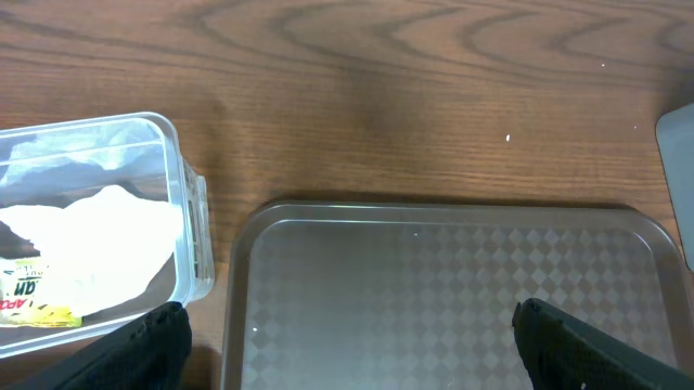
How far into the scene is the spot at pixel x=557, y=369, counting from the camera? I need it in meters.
0.075
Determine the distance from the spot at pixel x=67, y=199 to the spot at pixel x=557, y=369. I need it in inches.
14.2
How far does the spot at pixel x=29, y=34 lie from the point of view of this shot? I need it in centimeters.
34.1
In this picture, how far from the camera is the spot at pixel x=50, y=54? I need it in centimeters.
33.8
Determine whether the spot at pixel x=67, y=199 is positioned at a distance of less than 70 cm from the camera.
Yes
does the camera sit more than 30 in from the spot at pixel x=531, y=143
No
